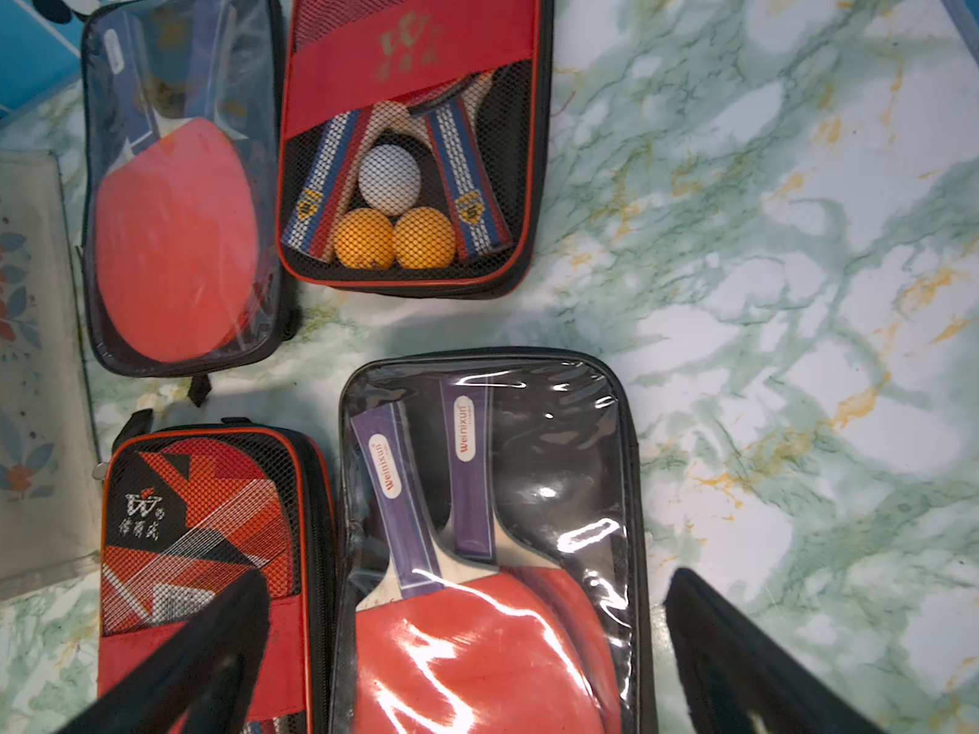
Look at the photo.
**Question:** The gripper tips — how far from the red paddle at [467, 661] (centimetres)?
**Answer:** 15.9 cm

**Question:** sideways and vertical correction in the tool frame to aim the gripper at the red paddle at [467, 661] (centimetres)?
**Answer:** 0.5 cm to the right, then 14.4 cm down

